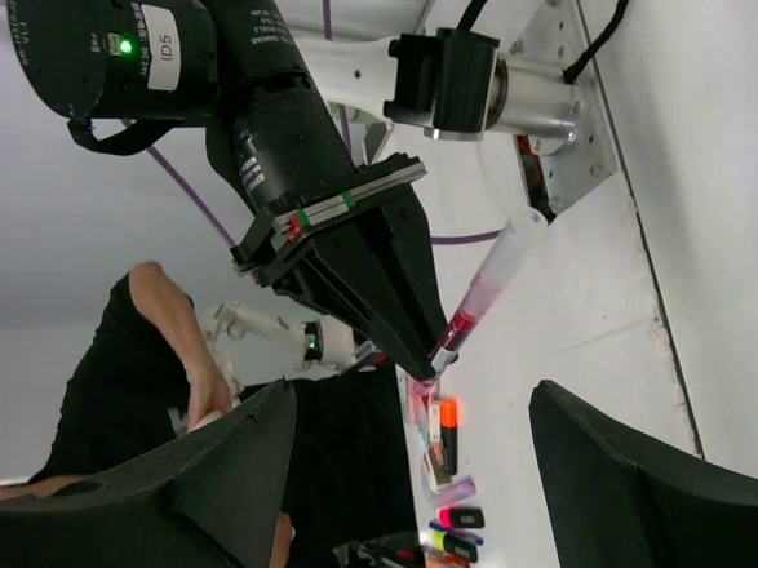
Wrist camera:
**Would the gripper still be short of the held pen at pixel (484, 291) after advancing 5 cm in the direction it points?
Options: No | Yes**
No

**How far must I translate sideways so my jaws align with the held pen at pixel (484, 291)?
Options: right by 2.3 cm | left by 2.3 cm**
right by 2.3 cm

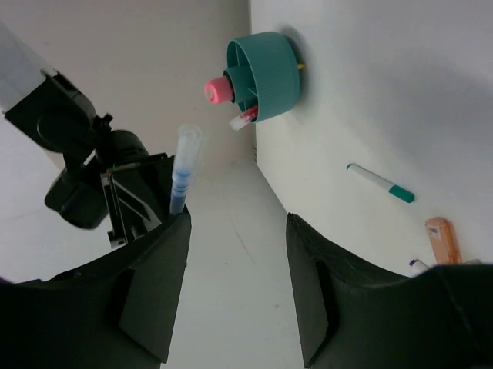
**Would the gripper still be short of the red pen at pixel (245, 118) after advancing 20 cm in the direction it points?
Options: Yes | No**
Yes

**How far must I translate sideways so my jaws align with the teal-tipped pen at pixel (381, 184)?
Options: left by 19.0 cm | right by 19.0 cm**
right by 19.0 cm

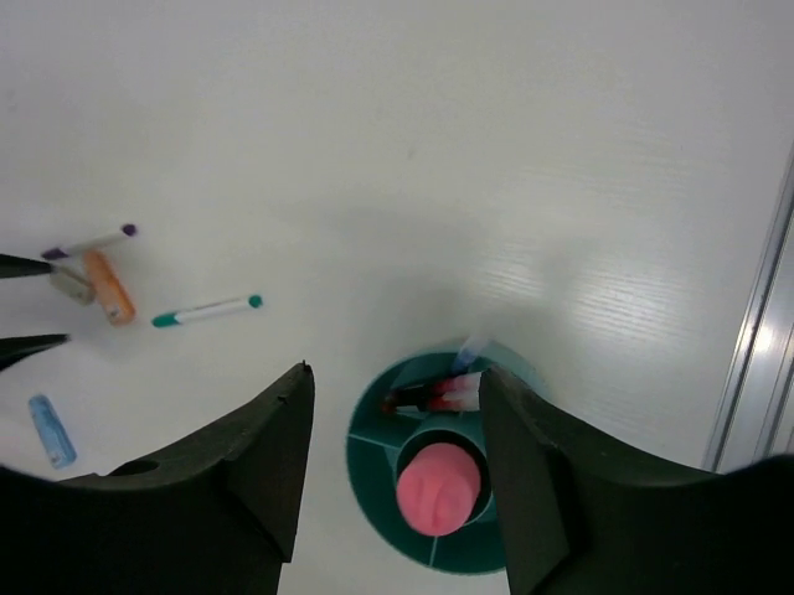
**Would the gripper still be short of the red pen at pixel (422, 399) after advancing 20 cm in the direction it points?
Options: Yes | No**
No

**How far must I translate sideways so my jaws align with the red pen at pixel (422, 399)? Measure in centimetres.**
right by 1.5 cm

